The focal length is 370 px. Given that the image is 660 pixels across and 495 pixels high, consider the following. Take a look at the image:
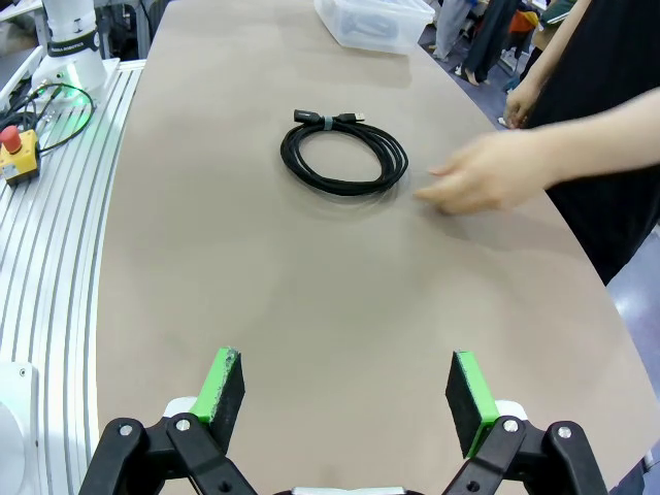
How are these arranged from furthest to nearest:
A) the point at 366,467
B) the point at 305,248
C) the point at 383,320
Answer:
the point at 305,248
the point at 383,320
the point at 366,467

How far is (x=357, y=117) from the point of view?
19.49 inches

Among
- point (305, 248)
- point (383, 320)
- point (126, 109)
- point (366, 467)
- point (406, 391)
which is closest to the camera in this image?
point (366, 467)

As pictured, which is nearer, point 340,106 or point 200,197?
point 200,197

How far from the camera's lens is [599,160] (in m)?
0.337

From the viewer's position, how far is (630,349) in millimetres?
363

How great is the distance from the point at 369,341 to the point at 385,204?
0.565 feet

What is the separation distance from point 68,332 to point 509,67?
14.000 ft

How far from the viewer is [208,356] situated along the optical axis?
0.286m

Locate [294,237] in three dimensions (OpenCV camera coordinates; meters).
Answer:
(-0.037, -0.018, 0.373)

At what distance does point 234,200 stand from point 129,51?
2204mm

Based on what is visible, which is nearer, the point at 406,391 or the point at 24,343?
the point at 406,391

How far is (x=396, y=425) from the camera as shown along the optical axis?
27.9 centimetres

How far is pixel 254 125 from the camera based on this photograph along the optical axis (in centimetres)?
47.3

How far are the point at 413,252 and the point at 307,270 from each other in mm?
115

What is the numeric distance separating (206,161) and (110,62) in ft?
2.258

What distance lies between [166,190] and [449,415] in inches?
14.27

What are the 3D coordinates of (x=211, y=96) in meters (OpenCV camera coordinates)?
(-0.177, -0.236, 0.503)

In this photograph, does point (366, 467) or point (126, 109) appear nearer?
point (366, 467)

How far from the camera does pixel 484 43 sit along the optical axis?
2624 mm

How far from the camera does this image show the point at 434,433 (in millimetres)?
279

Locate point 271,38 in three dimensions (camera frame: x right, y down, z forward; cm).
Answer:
(-12.0, -43.4, 65.9)

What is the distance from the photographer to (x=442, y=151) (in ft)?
1.691
